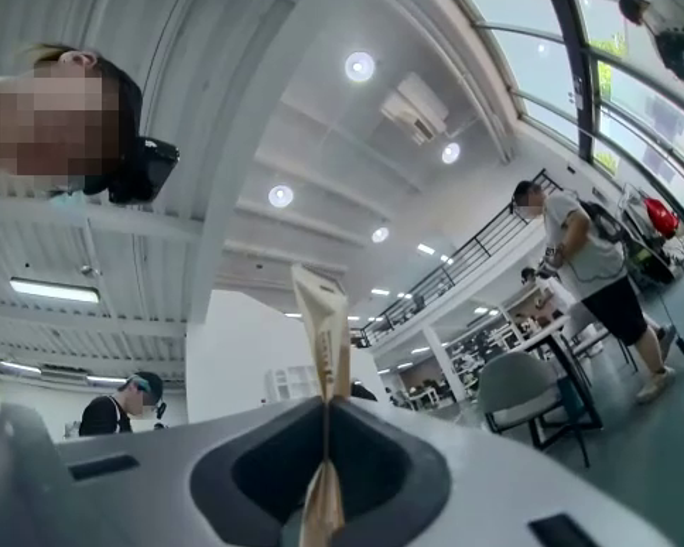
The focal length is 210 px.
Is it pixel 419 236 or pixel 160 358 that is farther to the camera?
pixel 419 236

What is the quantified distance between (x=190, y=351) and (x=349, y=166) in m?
5.567

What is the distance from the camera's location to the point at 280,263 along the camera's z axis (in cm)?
751.2

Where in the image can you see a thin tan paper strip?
(324, 330)

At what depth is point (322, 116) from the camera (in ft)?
13.854

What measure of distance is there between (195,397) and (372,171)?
21.207 ft

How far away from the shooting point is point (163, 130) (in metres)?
1.081

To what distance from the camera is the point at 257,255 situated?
6.827 m

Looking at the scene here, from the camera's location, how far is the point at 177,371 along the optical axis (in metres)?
3.493

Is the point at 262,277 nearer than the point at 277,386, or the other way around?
the point at 277,386

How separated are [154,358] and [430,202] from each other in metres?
8.505

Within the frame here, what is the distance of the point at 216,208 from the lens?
1.509 meters

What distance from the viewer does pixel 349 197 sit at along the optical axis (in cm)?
620.3

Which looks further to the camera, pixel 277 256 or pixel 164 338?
pixel 277 256

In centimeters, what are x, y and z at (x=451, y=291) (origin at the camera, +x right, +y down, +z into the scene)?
(299.5, 46.6, 546.6)

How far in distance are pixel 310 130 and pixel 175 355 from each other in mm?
5693

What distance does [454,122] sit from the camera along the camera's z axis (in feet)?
14.724

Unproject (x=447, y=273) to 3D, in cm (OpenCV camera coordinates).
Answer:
(309.3, -3.3, 593.8)
